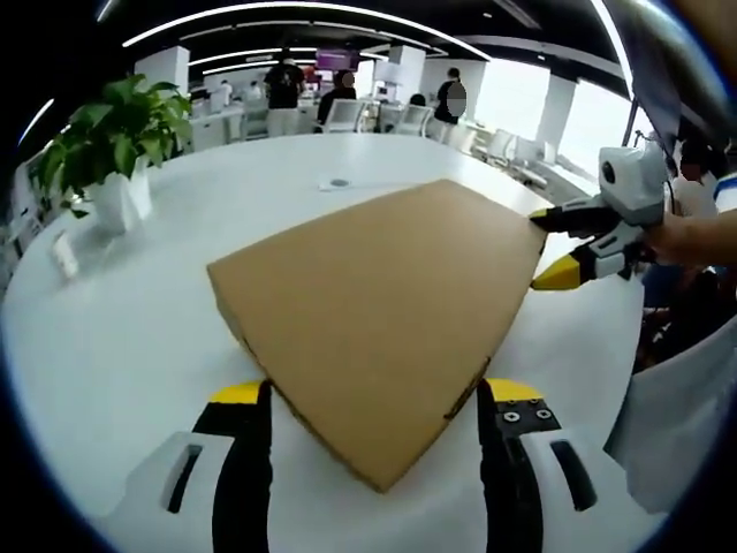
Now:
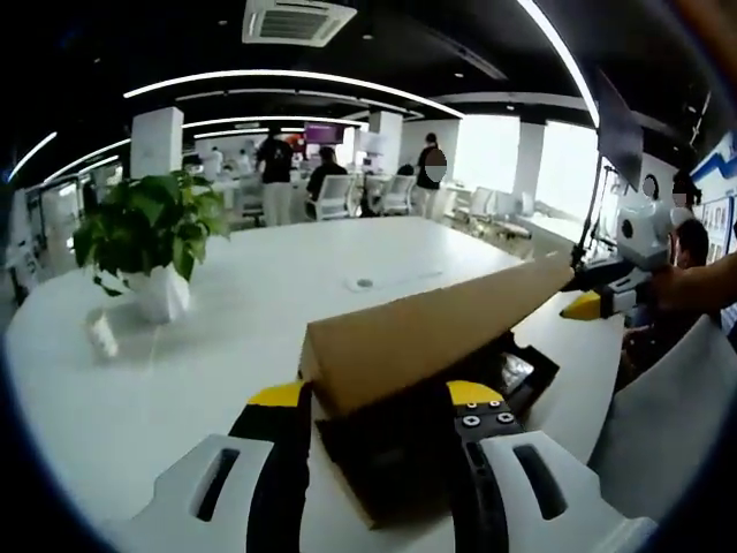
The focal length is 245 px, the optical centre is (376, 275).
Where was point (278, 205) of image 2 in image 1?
[283, 130]
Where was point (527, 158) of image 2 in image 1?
[554, 110]
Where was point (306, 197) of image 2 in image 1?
[314, 122]
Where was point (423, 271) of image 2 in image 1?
[416, 179]
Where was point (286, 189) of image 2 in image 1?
[293, 114]
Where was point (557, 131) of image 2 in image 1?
[589, 92]
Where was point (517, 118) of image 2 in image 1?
[547, 69]
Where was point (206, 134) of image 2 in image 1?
[216, 69]
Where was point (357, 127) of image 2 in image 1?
[376, 60]
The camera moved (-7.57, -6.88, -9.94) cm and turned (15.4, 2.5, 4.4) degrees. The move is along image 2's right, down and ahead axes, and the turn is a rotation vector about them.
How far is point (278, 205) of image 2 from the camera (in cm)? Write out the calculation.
In image 1: (283, 130)
Lens distortion: too large to triangulate
Estimated depth ≈ 264.6 cm
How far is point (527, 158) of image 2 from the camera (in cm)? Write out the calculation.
In image 1: (554, 110)
Lens distortion: too large to triangulate
Estimated depth ≈ 394.8 cm
